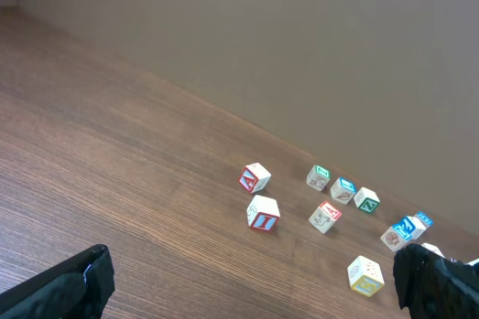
Suppose you trimmed away the left half of the picture. Would most of the green-faced cube seen at (366, 200) remain? Answer: Yes.
To crop the red-numbered cube seen at (255, 176) out of the photo while keeping the cream cube seen at (364, 274), which edge should you trim from: top or bottom? Answer: Top.
If the green-faced cube seen at (366, 200) and the red-numbered cube seen at (255, 176) were packed in a box in reverse order from how the photo shows them, which side would the red-numbered cube seen at (255, 176) be on, left or right? Answer: Right.
In a left-to-right scan of the image, is the cream cube seen at (364, 274) met after or before the midpoint? Answer: After.
Which way should the cream cube seen at (364, 274) slide to reach the nearer side edge of the photo, right or left? Answer: Right.
If a fog effect that thickens with distance were added to this image, which of the cream cube seen at (364, 274) or the green-faced cube seen at (366, 200) would look more washed out? Answer: The green-faced cube.
